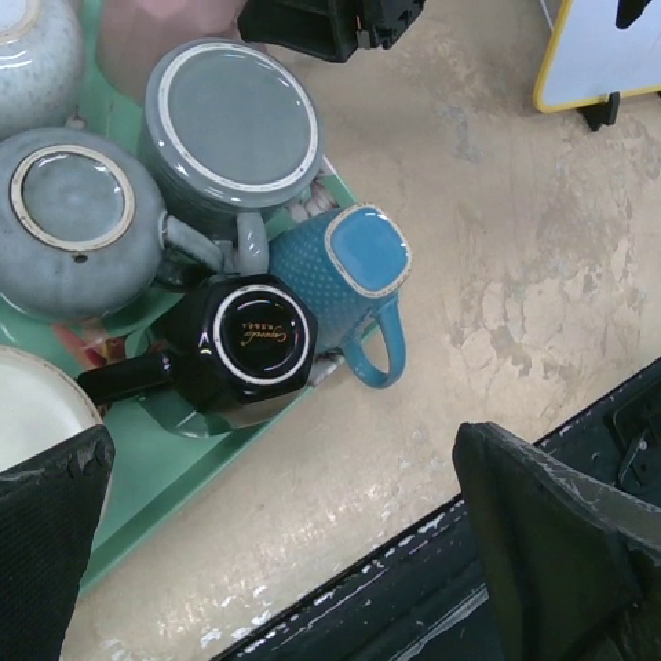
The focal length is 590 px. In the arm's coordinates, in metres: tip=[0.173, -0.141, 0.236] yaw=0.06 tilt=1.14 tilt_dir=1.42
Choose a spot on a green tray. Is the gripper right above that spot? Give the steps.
Green tray: at (165, 464)
Going straight down, the gripper lands at: (149, 471)
Offset right in the image ≈ 0.009 m
Offset up in the image ≈ 0.004 m
Image right, in the arm's axes = (cos(yaw), sin(yaw)) = (cos(0.06), sin(0.06)) = (0.998, 0.060)
Image up, in the arm's axes = (-sin(yaw), cos(yaw)) = (-0.060, 0.998)
Move = offset right × image right + offset up × image up = 0.009 × (0.998, 0.060) + 0.004 × (-0.060, 0.998) = (0.009, 0.005) m
Goal = tip + move = (0.173, -0.141) + (0.009, 0.005) = (0.182, -0.136) m
Length of the move = √(0.009² + 0.005²) = 0.010 m
Lined up (within 0.02 m)? 0.010 < 0.02, so yes
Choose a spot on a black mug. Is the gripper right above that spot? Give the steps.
Black mug: at (222, 375)
Going straight down, the gripper lands at: (149, 471)
Offset right in the image ≈ 0.010 m
Offset up in the image ≈ 0.037 m
Image right, in the arm's axes = (cos(yaw), sin(yaw)) = (cos(0.06), sin(0.06)) = (0.998, 0.060)
Image up, in the arm's axes = (-sin(yaw), cos(yaw)) = (-0.060, 0.998)
Move = offset right × image right + offset up × image up = 0.010 × (0.998, 0.060) + 0.037 × (-0.060, 0.998) = (0.008, 0.038) m
Goal = tip + move = (0.173, -0.141) + (0.008, 0.038) = (0.181, -0.103) m
Length of the move = √(0.008² + 0.038²) = 0.039 m
Lined up (within 0.02 m)? 0.039 ≥ 0.02, so no
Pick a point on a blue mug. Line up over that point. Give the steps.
Blue mug: at (340, 258)
Going straight down, the gripper lands at: (149, 471)
Offset right in the image ≈ 0.071 m
Offset up in the image ≈ 0.106 m
Image right, in the arm's axes = (cos(yaw), sin(yaw)) = (cos(0.06), sin(0.06)) = (0.998, 0.060)
Image up, in the arm's axes = (-sin(yaw), cos(yaw)) = (-0.060, 0.998)
Move = offset right × image right + offset up × image up = 0.071 × (0.998, 0.060) + 0.106 × (-0.060, 0.998) = (0.064, 0.110) m
Goal = tip + move = (0.173, -0.141) + (0.064, 0.110) = (0.237, -0.031) m
Length of the move = √(0.064² + 0.110²) = 0.127 m
Lined up already (within 0.02 m)? 0.127 ≥ 0.02, so no
